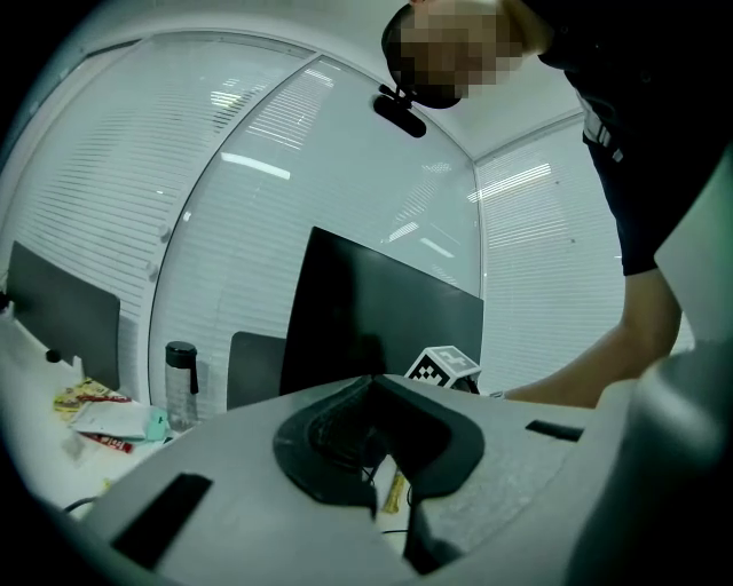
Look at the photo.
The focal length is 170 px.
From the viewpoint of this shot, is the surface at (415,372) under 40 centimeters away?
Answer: yes
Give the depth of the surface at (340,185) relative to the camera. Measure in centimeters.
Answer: 51.0
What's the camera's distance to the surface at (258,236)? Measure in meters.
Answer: 0.390
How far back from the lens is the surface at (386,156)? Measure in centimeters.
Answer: 61.5
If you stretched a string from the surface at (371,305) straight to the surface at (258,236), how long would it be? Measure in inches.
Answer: 13.4
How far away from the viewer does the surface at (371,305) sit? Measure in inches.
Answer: 12.4
